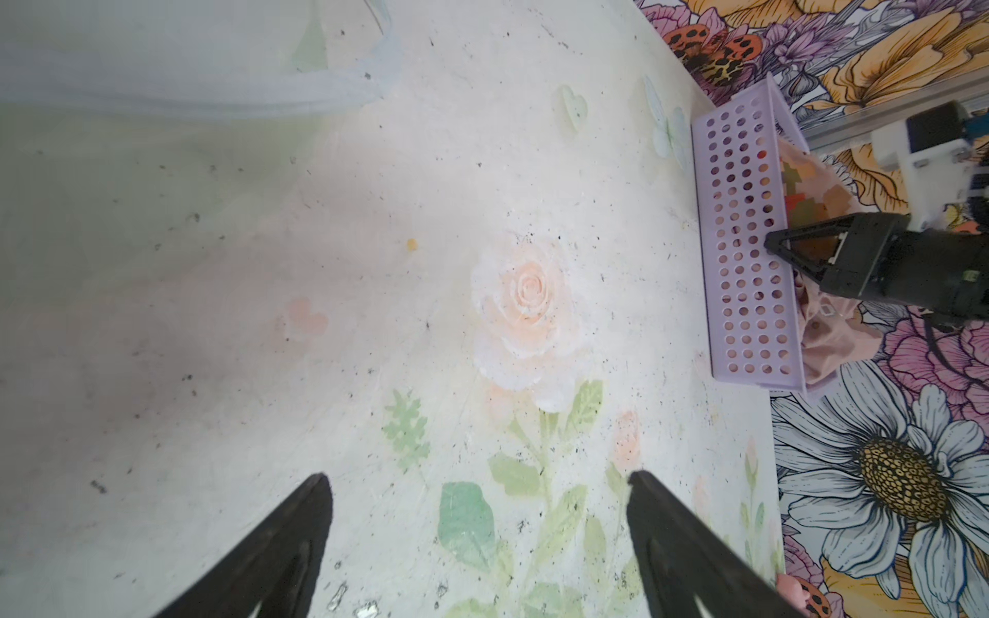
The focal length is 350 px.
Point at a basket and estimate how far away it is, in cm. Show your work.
Position in the image: (750, 292)
Edge pixels: (746, 88), (769, 388)
Size in pixels = sqrt((769 - 746)^2 + (388 - 88)^2) = 301 px
True size: about 32.1 cm
Distance = focal length * true size / size in pixels = 350 * 32.1 / 301 = 37.3 cm
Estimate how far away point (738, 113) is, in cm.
41.2
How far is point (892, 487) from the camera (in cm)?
52.3
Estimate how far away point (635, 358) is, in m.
0.302
